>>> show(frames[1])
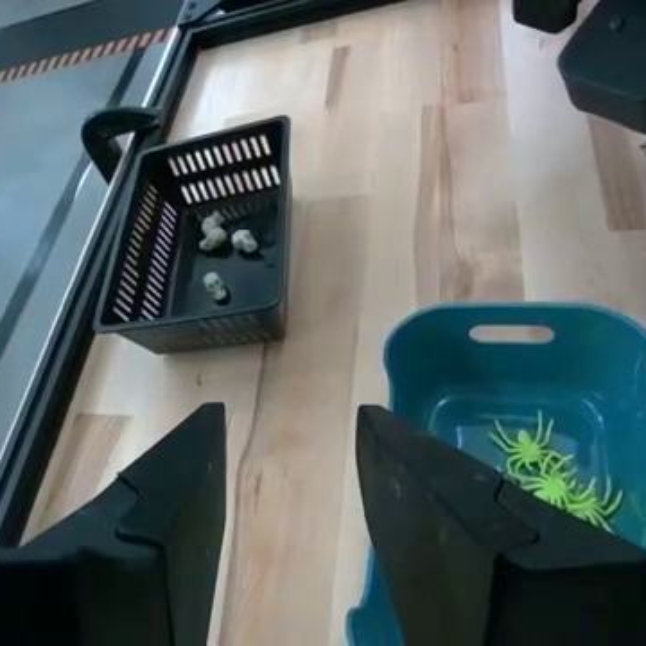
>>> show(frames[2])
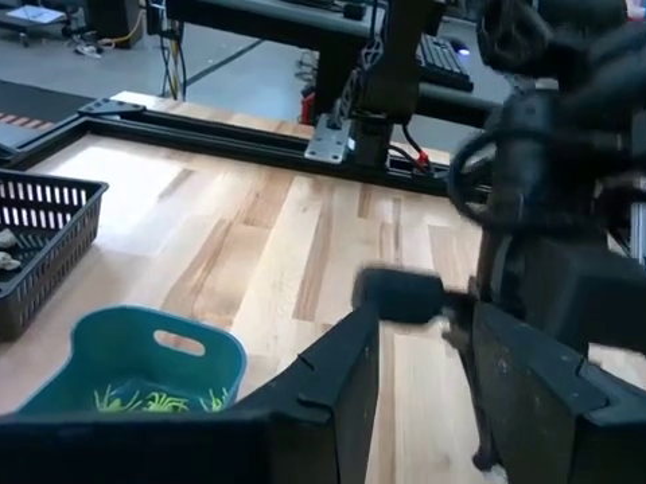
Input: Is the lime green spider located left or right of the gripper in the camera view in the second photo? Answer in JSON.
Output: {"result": "left"}
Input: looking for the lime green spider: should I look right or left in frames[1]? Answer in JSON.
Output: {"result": "right"}
